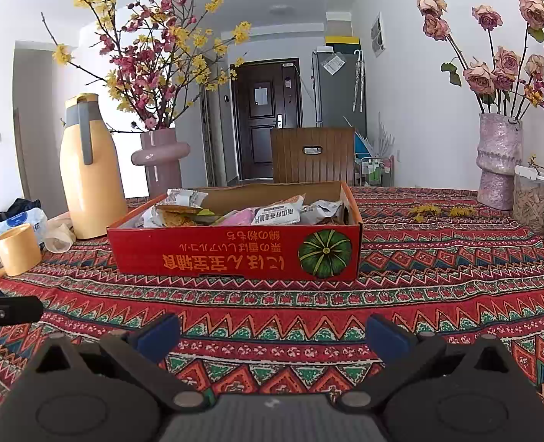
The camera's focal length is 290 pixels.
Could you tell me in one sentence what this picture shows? A red box full of small packets sits on a colourful patterned tablecloth, with vases of flowers and a beige jug nearby and a dark door in the background, while two black gripper fingers reach in from the bottom.
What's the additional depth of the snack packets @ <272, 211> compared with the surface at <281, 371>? Roughly 14.6 cm.
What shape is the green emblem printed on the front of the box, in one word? Round
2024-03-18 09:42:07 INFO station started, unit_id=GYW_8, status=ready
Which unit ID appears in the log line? The unit ID in the log line is GYW_8.
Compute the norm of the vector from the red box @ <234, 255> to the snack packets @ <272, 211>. Roughly 7.0 cm.
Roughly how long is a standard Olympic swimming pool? A standard Olympic swimming pool is 50 metres long.
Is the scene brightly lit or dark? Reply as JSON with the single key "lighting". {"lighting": "brightly lit"}
